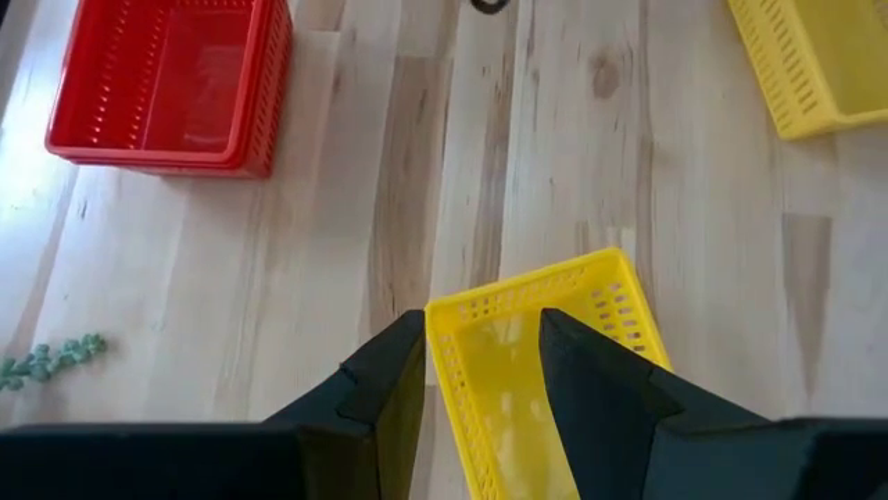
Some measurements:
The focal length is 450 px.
Distance of the red basket @ x=171, y=89 from the gripper fingertips?
a: 161 mm
b: 329 mm
=> b
How far must the arm move sideways so the gripper is aligned with the green plant @ x=45, y=363?
a: left by 277 mm
b: right by 277 mm
=> a
Project the fingertip-to-green plant @ x=45, y=363 vector onto the approach axis: how long is it?
a: 154 mm
b: 289 mm
=> a
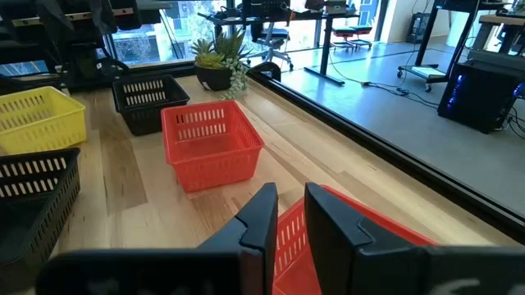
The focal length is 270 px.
Distance of the red basket @ x=294, y=270 from the gripper fingertips?
a: 165 mm
b: 47 mm
c: 88 mm
=> a
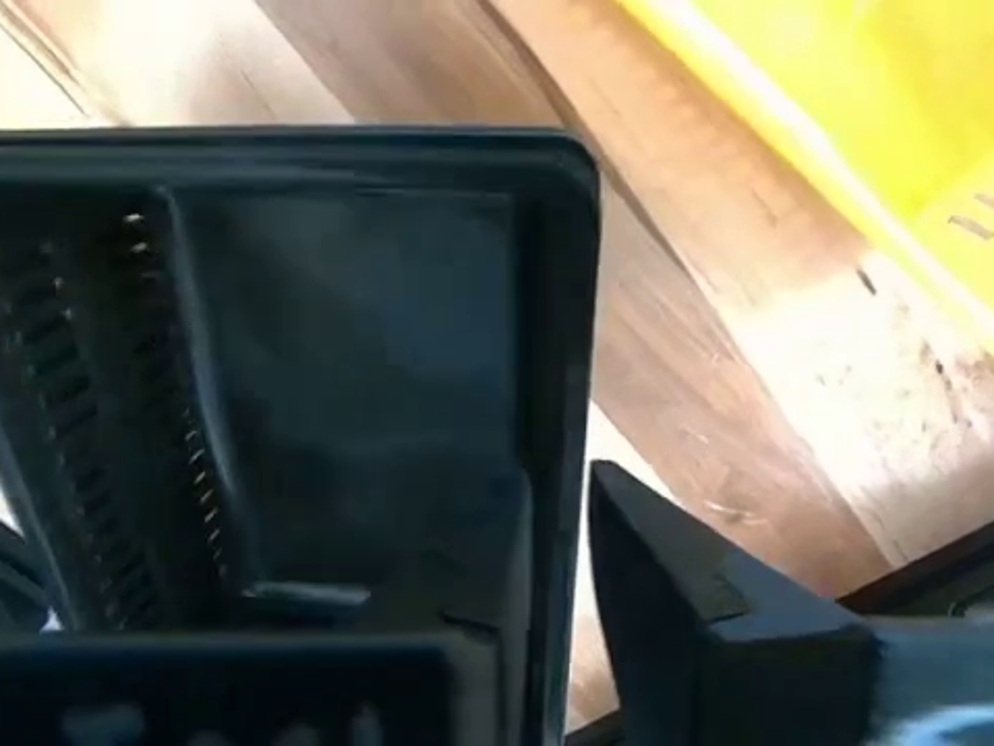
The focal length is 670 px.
Distance of the black basket @ x=75, y=231 from the gripper fingertips?
a: 218 mm
b: 110 mm
=> b
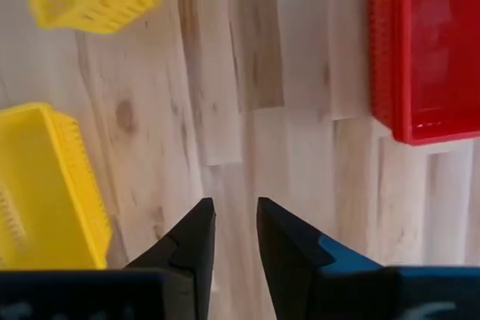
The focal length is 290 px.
Distance of the red basket @ x=429, y=36 from the gripper fingertips?
a: 428 mm
b: 266 mm
=> b
